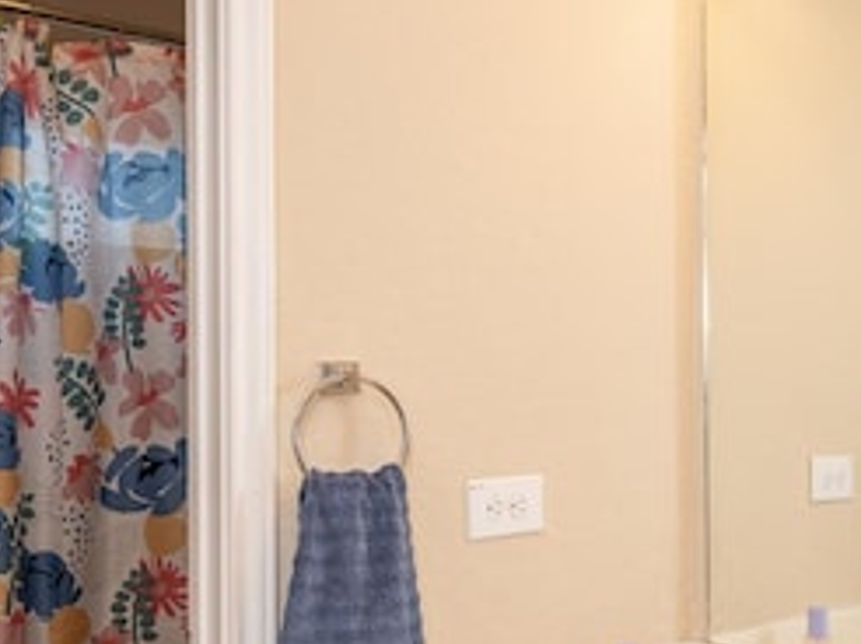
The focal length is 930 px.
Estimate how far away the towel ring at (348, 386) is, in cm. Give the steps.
Edges: (290, 426), (411, 426)
True size ≈ 14.7 cm
Size in the image = 411 - 290 = 121 px
Depth = focal length · true size / size in the image = 930 · 14.7 / 121 = 113.0 cm
